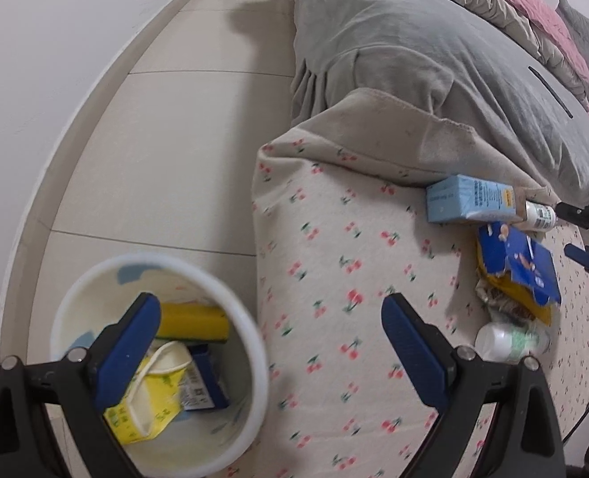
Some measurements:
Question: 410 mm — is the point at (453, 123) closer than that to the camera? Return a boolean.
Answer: True

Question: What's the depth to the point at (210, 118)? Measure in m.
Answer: 0.632

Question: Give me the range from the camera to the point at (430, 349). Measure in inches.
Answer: 2.8

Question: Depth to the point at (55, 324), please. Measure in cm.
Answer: 15.4

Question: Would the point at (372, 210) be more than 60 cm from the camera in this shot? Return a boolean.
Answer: False

